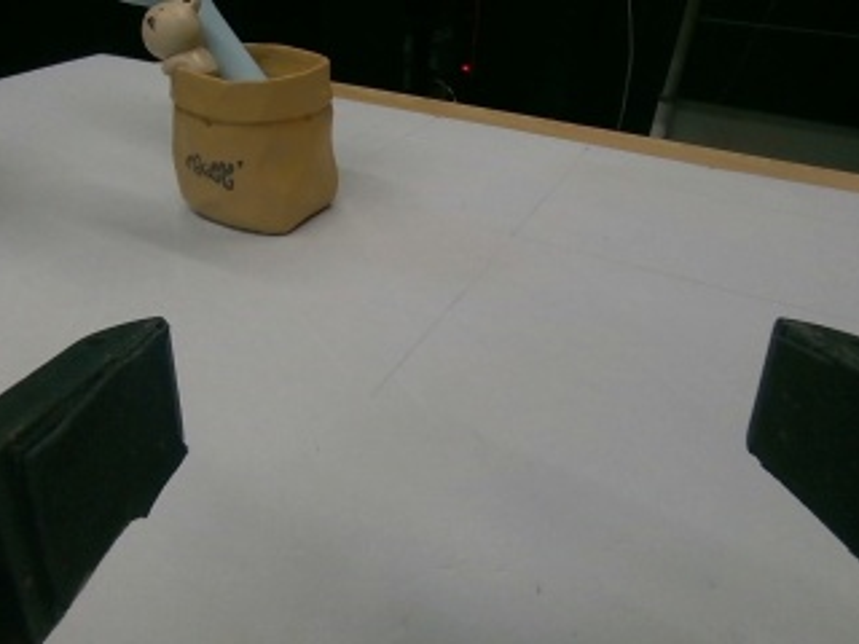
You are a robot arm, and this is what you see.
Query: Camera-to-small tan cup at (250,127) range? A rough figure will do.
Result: roughly 26 cm
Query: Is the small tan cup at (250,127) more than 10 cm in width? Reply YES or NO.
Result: NO
